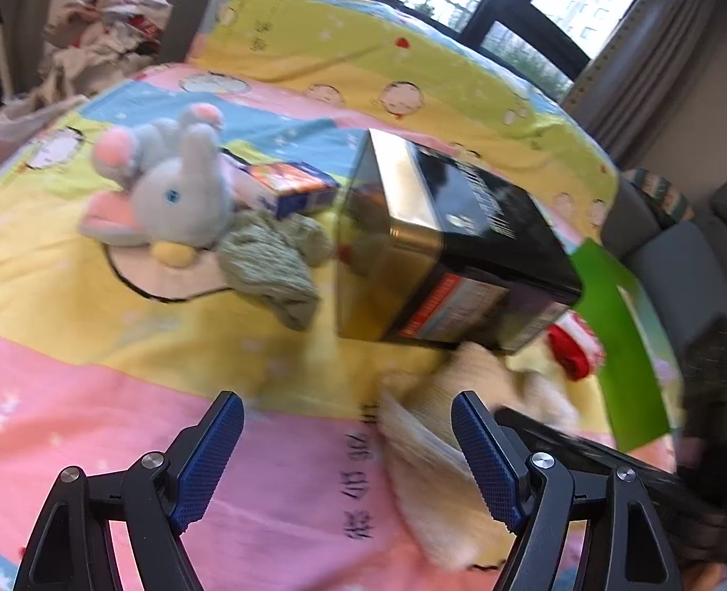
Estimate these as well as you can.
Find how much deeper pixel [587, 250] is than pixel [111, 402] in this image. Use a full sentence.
Seen from the camera, pixel [587, 250] lies further off than pixel [111, 402] by about 22.7 cm.
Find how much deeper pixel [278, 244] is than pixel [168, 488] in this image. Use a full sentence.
Seen from the camera, pixel [278, 244] lies further off than pixel [168, 488] by about 11.8 cm.
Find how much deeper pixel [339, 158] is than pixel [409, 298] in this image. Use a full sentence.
Seen from the camera, pixel [339, 158] lies further off than pixel [409, 298] by about 16.3 cm.
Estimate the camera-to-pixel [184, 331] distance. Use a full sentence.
The distance from the camera to pixel [184, 331] is 15.4 cm.
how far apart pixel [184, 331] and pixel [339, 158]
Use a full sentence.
Pixel [339, 158] lies at a distance from pixel [184, 331] of about 25.1 cm.
